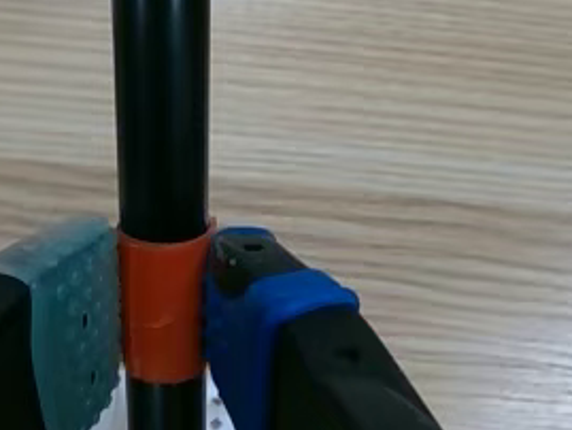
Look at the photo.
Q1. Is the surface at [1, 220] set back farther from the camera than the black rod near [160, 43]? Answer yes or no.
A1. yes

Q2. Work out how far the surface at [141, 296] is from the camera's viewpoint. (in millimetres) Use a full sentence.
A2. The camera sees the surface at [141, 296] at a depth of 113 millimetres.

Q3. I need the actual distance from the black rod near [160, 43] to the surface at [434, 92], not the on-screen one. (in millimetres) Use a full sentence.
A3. The real-world distance between the black rod near [160, 43] and the surface at [434, 92] is approximately 198 millimetres.

